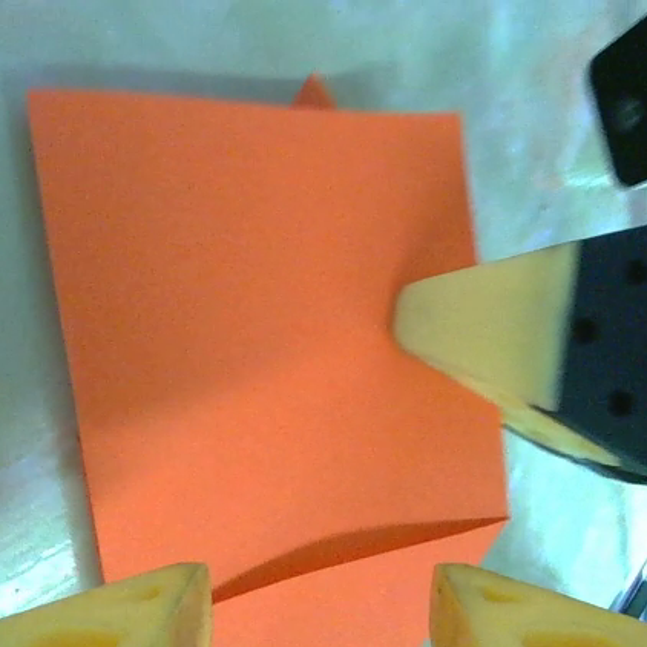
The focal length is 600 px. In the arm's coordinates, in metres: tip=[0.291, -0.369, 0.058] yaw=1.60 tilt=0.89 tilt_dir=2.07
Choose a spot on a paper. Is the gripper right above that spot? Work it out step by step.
Paper: at (269, 322)
Spot straight below the gripper: (178, 494)
Error right in the image ~ 0.021 m
Error up in the image ~ 0.033 m
Image right, in the arm's axes = (cos(yaw), sin(yaw)) = (cos(1.60), sin(1.60)) = (-0.029, 1.000)
Image up, in the arm's axes = (-sin(yaw), cos(yaw)) = (-1.000, -0.029)
Move = error right * image right + error up * image up = 0.021 * (-0.029, 1.000) + 0.033 * (-1.000, -0.029) = (-0.034, 0.020) m
New position = tip + move = (0.291, -0.369) + (-0.034, 0.020) = (0.257, -0.349) m
Length of the move = sqrt((-0.034)**2 + 0.020**2) = 0.039 m
Lined up (within 0.02 m)? 0.039 >= 0.02, so no
